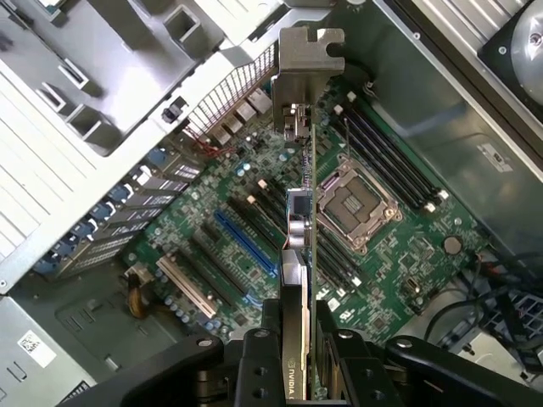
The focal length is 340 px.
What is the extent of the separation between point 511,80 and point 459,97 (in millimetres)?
220

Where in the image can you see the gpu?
[309,212]

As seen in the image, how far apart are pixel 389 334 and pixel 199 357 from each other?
340mm

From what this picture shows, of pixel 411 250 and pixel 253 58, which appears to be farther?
pixel 411 250

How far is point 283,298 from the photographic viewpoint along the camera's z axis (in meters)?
0.148

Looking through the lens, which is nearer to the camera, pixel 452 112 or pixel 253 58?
pixel 253 58

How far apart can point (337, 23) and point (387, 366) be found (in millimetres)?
258

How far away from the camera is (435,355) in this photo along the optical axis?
0.102 m

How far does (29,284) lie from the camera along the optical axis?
0.250 metres

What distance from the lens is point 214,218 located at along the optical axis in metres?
0.375

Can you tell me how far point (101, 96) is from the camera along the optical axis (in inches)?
15.29

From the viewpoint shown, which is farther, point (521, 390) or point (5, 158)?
point (5, 158)

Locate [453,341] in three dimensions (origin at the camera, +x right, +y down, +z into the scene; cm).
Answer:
(21.1, 15.6, 38.5)

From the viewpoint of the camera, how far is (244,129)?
36.5cm

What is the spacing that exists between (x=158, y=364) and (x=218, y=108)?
0.244 meters

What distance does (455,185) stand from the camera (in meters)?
0.360

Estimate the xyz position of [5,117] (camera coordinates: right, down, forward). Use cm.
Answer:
(-31.7, -10.7, 39.4)

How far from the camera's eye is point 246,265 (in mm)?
378
